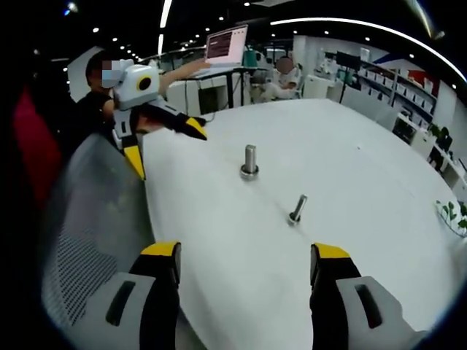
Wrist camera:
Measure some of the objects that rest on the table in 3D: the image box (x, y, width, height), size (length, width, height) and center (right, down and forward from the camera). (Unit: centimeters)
silver metal bolt: [287, 195, 20, 31]; [1.7, 0.8, 6.1]; [8.8, 5.2, 19.8] cm

